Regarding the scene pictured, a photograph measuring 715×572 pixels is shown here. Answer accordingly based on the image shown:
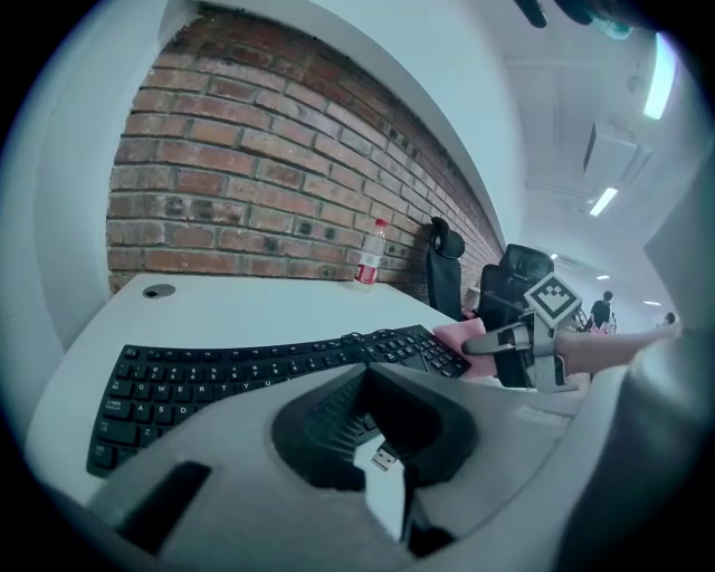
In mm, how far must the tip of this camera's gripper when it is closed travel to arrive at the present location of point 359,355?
97

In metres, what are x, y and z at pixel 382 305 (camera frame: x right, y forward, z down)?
(0.058, 0.463, 0.061)

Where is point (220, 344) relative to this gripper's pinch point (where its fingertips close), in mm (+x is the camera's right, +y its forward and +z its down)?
(-191, 64, 26)

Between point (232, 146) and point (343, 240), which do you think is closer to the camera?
point (232, 146)

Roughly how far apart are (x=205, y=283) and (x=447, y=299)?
808 mm

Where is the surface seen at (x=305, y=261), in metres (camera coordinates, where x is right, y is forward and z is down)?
(-0.164, 0.476, -0.064)

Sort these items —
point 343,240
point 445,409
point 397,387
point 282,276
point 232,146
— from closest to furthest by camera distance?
point 445,409, point 397,387, point 232,146, point 282,276, point 343,240

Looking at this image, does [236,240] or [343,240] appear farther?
[343,240]

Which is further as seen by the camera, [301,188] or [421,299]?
[421,299]

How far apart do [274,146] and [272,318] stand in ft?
1.29

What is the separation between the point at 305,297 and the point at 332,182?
0.33m

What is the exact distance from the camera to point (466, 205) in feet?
3.23

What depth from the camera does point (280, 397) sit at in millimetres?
61

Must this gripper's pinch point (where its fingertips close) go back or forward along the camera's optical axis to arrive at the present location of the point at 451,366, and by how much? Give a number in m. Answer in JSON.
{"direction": "forward", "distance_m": 0.112}

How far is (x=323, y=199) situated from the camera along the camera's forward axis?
17.28 inches

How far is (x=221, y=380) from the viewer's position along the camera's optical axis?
10.9 cm

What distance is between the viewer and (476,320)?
0.26 meters

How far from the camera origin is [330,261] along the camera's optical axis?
0.53 meters

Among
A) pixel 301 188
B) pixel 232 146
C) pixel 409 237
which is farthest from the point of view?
pixel 409 237

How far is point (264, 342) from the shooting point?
209mm

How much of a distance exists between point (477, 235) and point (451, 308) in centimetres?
101.0

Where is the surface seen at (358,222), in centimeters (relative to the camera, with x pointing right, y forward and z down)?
(-1.2, 53.7, -20.1)

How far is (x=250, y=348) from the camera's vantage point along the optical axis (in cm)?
15.4

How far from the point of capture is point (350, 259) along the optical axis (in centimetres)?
57.1

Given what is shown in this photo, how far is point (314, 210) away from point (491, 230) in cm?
194.6

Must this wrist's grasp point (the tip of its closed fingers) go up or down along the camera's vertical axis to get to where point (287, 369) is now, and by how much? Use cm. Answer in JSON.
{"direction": "down", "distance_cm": 3.2}

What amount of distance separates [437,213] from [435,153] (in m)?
0.30
